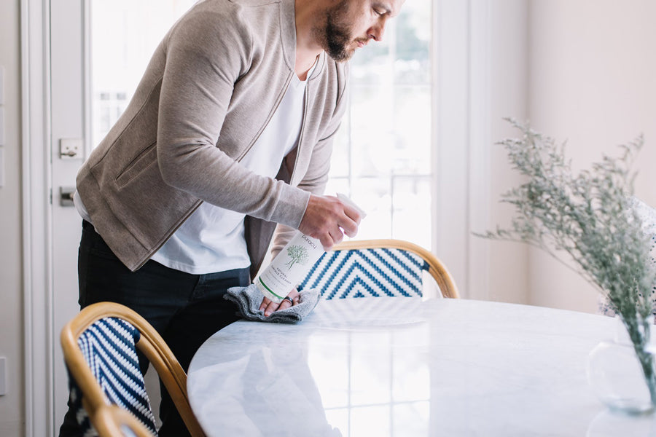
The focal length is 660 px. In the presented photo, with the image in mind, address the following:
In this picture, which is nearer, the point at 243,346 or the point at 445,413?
the point at 445,413

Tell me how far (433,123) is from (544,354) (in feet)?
5.21

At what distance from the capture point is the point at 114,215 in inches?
52.6

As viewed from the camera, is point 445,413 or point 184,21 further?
point 184,21

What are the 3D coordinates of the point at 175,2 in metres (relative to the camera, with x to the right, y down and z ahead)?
(-0.54, -0.76, 2.32)

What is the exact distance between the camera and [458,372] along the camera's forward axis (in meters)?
1.00

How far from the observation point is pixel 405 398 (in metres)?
0.89

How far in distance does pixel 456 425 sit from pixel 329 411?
16cm

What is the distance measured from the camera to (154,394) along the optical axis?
2.31 m

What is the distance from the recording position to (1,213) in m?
2.20

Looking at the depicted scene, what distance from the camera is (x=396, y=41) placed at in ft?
8.28

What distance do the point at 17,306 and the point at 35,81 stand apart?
76 centimetres

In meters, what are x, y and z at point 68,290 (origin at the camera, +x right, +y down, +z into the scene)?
(-0.90, 0.25, 2.28)

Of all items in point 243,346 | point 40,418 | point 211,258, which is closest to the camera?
point 243,346

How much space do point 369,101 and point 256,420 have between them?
73.1 inches

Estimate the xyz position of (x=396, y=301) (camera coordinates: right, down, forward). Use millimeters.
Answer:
(160, 195, 1544)

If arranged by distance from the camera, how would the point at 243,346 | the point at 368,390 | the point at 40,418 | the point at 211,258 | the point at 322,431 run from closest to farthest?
1. the point at 322,431
2. the point at 368,390
3. the point at 243,346
4. the point at 211,258
5. the point at 40,418

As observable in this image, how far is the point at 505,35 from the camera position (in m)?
2.55

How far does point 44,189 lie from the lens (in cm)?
223

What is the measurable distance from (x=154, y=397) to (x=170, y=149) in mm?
1408

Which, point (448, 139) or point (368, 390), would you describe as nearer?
point (368, 390)

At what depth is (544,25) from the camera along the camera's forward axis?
2477 millimetres

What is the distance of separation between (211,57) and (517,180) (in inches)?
66.4
